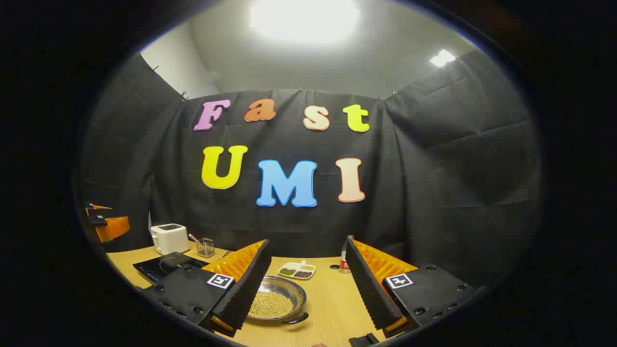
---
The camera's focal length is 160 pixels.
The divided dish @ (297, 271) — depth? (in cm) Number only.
59.4
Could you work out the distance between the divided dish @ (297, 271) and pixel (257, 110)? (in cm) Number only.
117.9
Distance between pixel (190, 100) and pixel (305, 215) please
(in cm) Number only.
156.0
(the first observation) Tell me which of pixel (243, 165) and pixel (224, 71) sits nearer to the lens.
pixel (243, 165)
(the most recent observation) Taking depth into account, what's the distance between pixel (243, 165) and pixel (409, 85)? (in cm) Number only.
139.4
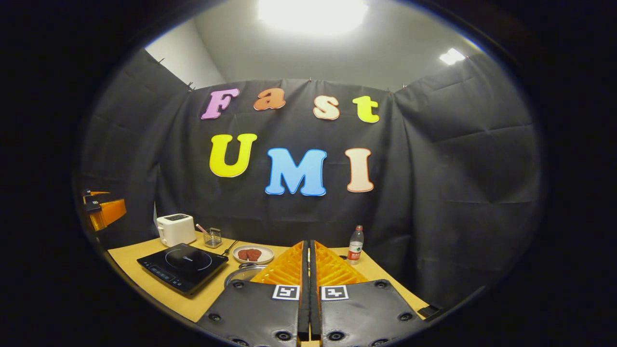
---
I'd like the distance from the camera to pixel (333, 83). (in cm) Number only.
103.0
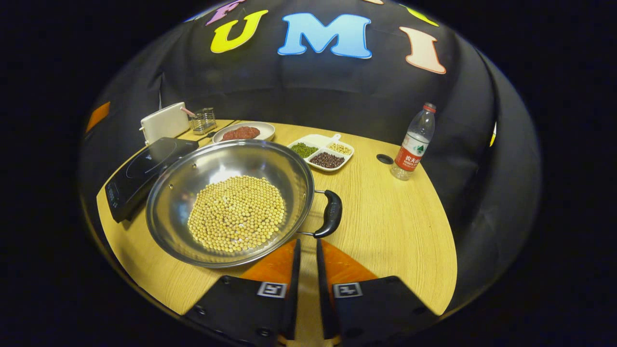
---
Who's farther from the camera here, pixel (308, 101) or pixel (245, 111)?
pixel (245, 111)
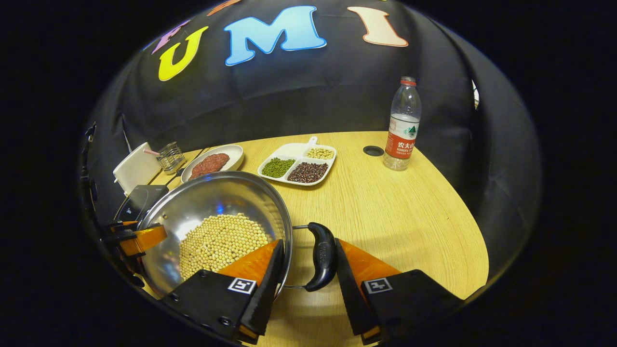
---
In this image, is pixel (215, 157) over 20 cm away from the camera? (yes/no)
Yes
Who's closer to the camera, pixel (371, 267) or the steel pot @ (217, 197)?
pixel (371, 267)
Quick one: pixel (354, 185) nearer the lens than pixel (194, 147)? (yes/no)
Yes
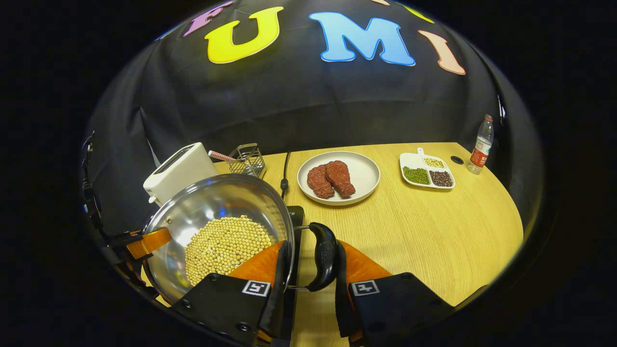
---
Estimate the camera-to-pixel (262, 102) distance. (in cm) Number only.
47.2
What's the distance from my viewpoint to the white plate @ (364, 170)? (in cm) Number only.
40.2
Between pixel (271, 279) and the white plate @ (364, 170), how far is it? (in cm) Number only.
37.8
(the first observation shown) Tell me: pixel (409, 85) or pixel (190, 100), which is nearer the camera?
pixel (409, 85)
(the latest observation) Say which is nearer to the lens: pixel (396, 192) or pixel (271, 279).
pixel (271, 279)
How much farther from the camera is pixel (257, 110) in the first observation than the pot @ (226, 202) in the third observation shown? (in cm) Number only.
77.9
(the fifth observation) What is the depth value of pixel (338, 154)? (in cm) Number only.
45.6
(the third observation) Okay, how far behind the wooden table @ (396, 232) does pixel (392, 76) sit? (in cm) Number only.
15.7
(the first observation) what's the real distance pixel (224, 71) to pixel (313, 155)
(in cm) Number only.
220.9
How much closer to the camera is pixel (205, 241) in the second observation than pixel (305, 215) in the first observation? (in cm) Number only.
26.3
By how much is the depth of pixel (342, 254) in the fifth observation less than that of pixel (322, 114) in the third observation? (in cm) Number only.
46.4
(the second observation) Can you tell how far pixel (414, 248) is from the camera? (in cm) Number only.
65.8
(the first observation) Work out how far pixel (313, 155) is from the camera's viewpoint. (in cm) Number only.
95.6
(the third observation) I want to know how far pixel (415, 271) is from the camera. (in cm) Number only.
15.9
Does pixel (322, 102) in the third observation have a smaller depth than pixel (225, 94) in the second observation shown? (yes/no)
Yes
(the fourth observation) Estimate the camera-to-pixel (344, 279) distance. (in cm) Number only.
8.1
